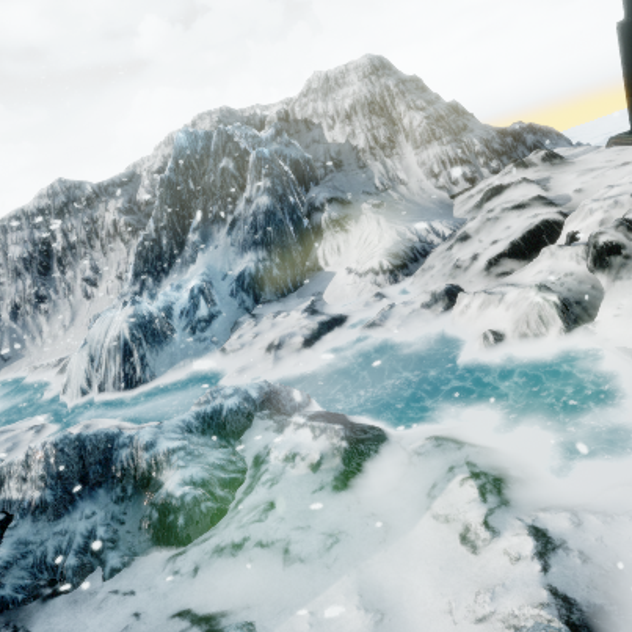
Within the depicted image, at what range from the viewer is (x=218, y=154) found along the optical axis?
16.7 metres

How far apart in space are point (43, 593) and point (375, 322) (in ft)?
20.3

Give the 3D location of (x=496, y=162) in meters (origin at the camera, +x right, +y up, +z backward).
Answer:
(5.51, 4.70, -14.85)

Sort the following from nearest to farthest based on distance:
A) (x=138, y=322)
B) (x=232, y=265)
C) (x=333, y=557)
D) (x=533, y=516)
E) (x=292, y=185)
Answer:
1. (x=533, y=516)
2. (x=333, y=557)
3. (x=138, y=322)
4. (x=232, y=265)
5. (x=292, y=185)

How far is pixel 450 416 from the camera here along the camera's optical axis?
624 cm

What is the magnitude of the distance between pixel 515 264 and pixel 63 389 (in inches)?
408

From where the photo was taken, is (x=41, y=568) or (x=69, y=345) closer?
(x=41, y=568)

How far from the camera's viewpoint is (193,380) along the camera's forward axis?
34.7 feet

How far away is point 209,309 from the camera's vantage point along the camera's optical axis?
40.7 ft

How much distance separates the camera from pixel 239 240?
14530mm

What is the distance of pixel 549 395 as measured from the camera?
6.07 m

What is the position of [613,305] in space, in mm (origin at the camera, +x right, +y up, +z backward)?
(4081, 159, -6613)

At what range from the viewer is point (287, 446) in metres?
6.08

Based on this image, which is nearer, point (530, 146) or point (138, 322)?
point (138, 322)

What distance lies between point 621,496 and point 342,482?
2.64 m

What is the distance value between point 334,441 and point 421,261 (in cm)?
687

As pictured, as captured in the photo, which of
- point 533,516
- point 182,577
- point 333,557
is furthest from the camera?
point 182,577

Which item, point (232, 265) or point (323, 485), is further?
point (232, 265)

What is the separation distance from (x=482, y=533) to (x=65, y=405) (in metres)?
10.6

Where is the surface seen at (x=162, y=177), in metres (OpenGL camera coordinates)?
(-4.89, 4.46, -16.34)

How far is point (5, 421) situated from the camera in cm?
1237

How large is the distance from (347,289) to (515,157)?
7.79m

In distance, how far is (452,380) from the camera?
23.7ft
